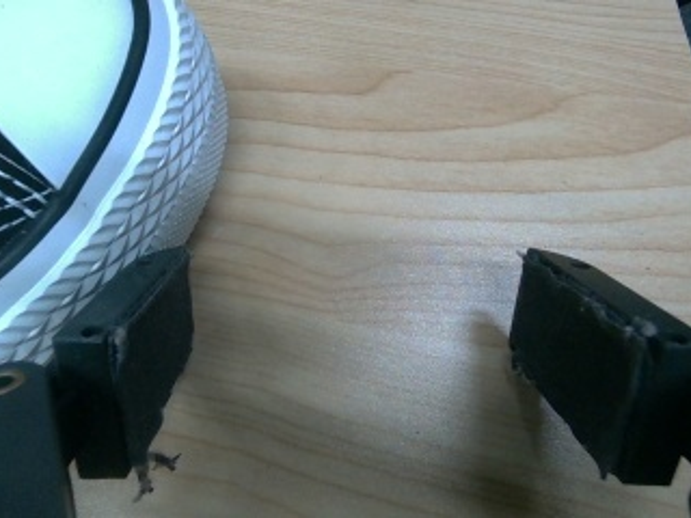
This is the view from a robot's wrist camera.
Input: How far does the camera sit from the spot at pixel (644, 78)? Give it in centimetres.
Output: 15.4 cm
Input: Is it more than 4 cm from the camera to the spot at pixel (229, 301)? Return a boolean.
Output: true
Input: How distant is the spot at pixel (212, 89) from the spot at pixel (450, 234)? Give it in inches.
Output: 2.6 in
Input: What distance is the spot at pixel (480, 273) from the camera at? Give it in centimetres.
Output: 11.6 cm
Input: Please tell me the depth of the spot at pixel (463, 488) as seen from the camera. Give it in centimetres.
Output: 9.3 cm
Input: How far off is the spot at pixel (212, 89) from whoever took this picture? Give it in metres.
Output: 0.102 m
